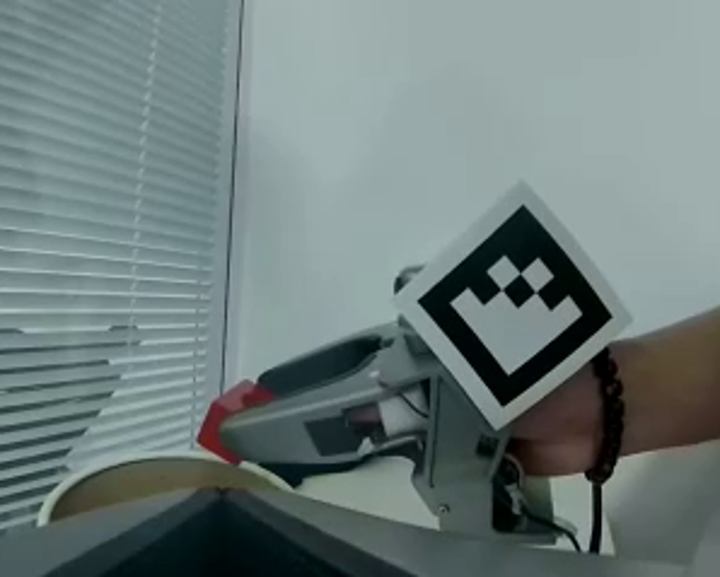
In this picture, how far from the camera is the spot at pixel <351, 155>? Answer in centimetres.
That's 72.6 cm.
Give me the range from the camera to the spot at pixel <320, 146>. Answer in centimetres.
Looks like 72.2 cm.
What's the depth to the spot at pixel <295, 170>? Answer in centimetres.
Roughly 71.9 cm from the viewpoint.
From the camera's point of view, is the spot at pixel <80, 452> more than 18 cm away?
Yes.
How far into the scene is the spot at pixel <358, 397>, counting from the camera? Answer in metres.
Somewhere near 0.164 m.
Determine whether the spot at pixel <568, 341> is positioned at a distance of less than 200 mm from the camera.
Yes.
